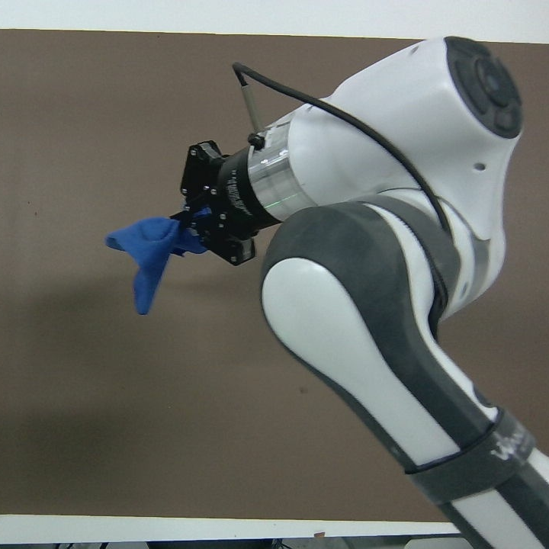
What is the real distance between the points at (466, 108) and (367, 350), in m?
0.145
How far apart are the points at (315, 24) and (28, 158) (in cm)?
53.8
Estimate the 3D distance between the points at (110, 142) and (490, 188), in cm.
67.7
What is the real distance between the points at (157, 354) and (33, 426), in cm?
22.8
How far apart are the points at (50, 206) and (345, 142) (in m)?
0.636
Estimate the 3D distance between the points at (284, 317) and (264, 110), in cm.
65.2
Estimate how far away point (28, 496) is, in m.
0.816
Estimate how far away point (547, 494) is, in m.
0.252
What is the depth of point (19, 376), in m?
0.840
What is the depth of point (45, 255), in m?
0.851
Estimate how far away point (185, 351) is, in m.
0.842
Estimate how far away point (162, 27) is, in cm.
88.8
